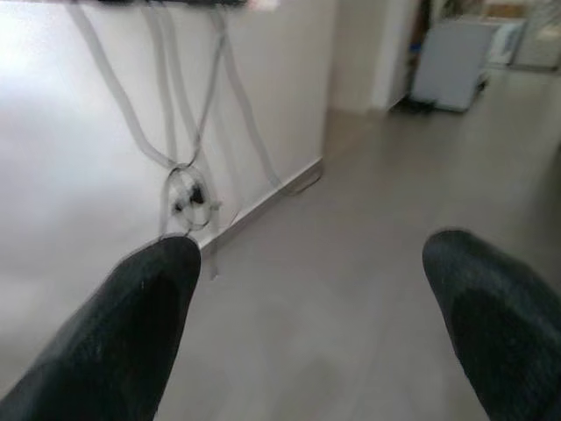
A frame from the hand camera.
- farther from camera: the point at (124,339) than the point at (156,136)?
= nope
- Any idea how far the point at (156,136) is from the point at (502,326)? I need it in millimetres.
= 900
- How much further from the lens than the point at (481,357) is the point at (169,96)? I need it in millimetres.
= 791
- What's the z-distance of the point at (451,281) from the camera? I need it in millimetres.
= 83
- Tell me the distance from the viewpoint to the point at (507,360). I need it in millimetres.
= 68
